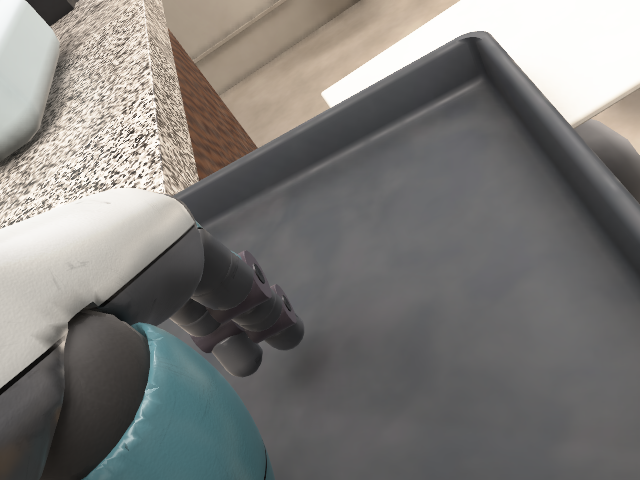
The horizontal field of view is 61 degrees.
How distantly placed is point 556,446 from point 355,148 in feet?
0.810

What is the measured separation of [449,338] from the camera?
0.266 metres

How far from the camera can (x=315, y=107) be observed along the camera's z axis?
7.687 feet

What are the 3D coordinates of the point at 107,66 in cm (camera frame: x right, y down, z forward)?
(-36.0, -29.4, 92.6)

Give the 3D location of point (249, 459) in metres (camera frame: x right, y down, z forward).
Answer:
(-0.013, 0.042, 0.104)

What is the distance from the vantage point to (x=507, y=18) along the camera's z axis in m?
0.431

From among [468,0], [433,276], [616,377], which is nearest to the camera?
[616,377]

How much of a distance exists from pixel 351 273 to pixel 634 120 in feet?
4.802

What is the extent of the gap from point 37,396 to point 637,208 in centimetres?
22.3

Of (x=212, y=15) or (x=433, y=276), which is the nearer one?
(x=433, y=276)

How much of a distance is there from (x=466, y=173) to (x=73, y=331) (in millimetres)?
277

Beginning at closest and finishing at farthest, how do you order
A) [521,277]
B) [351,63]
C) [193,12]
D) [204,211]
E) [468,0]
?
[521,277]
[204,211]
[468,0]
[351,63]
[193,12]

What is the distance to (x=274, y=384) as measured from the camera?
11.87 inches

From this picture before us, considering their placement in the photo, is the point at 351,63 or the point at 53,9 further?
the point at 351,63

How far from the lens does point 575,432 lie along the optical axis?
8.38 inches

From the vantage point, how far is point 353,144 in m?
0.399

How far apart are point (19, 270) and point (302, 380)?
222 millimetres

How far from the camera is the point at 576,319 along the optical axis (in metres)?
0.240

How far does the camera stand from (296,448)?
27.0cm

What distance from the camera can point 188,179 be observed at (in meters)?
0.647

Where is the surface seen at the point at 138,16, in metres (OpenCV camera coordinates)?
(-0.346, -0.426, 1.041)

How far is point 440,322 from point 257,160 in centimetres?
19.2

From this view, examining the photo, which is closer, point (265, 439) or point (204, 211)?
point (265, 439)
